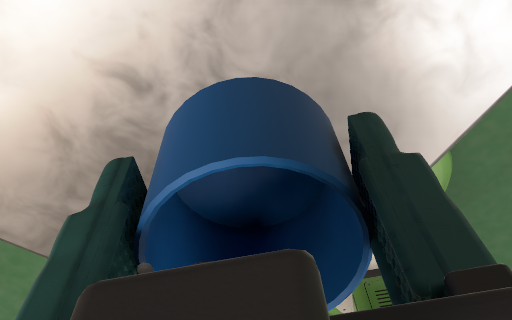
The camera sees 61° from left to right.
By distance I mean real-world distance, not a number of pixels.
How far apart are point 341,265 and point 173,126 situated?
7.5 cm

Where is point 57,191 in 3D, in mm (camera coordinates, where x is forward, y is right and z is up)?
(513, -233, -37)

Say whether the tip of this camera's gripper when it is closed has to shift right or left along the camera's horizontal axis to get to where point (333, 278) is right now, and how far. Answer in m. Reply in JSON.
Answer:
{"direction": "right", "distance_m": 0.030}

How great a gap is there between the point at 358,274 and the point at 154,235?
0.07 m

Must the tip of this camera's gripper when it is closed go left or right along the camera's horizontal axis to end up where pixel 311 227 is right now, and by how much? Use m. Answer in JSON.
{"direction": "right", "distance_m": 0.026}

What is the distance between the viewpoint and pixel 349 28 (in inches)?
16.71

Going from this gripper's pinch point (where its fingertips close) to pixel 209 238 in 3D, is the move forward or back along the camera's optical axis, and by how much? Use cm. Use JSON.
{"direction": "forward", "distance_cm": 2.2}

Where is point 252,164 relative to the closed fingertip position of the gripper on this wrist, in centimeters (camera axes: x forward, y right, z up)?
(-4.5, 0.3, 0.2)

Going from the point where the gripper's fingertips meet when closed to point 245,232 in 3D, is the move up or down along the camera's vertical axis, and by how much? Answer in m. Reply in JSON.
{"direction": "down", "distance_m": 0.029}

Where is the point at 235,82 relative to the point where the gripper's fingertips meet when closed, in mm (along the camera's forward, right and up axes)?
(-2, -4, 31)

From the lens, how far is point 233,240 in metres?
0.18

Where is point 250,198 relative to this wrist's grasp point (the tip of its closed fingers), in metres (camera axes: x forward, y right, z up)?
(0.026, 0.001, -0.013)

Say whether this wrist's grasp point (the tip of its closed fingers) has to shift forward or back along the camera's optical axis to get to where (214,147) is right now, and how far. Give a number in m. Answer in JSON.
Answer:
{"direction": "back", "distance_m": 0.038}

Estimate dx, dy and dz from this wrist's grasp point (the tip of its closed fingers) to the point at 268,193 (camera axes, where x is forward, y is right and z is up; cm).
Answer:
(2.5, 0.9, -1.1)

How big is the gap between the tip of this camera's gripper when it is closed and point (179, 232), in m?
0.04

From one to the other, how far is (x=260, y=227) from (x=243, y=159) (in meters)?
0.09

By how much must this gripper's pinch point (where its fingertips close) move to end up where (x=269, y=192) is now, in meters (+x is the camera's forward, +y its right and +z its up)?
(0.025, 0.009, -0.011)

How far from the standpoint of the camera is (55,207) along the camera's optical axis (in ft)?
1.72

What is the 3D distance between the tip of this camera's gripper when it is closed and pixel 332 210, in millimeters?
38

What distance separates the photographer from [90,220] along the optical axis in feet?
0.40
